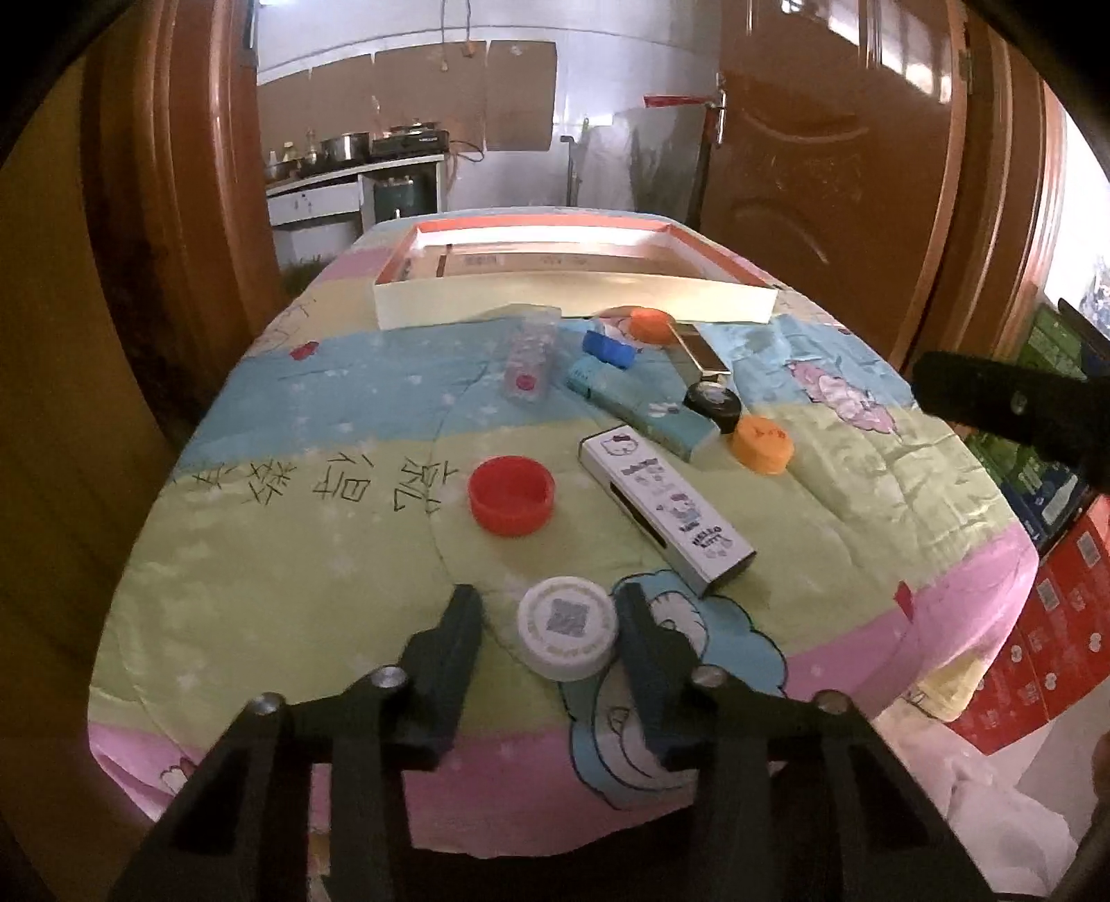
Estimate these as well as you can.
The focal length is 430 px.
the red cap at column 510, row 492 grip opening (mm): 30
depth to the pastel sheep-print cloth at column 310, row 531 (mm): 141
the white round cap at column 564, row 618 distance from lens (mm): 114
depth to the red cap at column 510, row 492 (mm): 152
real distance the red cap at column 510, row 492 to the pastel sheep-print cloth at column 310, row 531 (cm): 7.8
